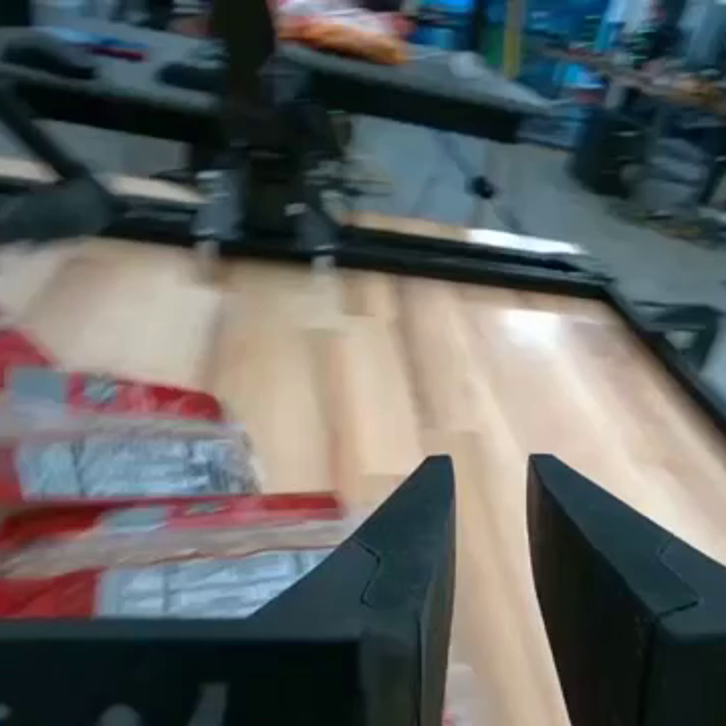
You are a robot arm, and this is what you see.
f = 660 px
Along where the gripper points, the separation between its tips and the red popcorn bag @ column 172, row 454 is 8 inches.
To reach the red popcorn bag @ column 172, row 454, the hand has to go left.
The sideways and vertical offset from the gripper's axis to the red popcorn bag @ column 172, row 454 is 6 inches left and 4 inches down.
